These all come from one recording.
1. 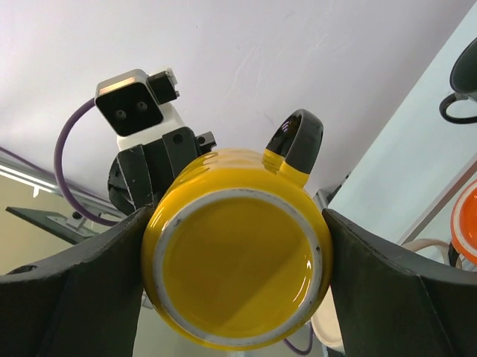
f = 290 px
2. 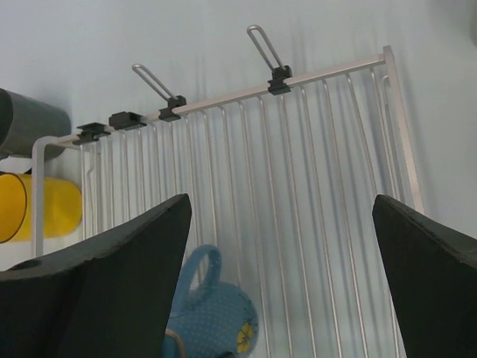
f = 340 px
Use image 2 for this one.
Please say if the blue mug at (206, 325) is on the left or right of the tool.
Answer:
Left, as far as I can tell.
